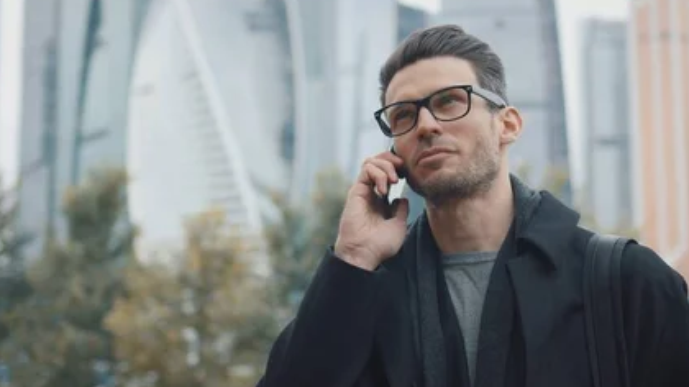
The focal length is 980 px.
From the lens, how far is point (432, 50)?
1551mm

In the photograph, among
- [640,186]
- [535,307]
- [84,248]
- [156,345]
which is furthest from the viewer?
[640,186]

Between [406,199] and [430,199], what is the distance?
124 mm

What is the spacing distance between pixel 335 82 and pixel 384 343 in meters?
37.9

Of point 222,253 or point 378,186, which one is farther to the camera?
point 222,253

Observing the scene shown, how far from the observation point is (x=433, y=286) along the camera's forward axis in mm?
1510

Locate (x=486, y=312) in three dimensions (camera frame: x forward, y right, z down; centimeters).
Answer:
(143, 21, 17)

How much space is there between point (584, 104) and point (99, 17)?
797 inches

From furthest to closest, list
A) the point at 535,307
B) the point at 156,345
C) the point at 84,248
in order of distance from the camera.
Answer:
the point at 84,248 → the point at 156,345 → the point at 535,307

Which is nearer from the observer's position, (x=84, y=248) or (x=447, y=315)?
(x=447, y=315)

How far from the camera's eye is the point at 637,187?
34906 millimetres

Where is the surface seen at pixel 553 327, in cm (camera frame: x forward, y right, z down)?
(136, 29, 18)

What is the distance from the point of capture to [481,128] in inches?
59.4

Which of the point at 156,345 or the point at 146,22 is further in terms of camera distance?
the point at 146,22

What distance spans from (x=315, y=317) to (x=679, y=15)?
37809 millimetres

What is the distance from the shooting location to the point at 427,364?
1.44 m

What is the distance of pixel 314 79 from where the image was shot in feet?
130

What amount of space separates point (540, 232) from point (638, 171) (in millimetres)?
35366

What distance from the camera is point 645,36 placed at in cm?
3661

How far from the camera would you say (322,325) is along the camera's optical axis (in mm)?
1440

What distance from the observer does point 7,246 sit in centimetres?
1854

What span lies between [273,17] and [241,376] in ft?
77.7

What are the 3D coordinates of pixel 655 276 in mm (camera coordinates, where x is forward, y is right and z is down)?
(1346, 425, 113)
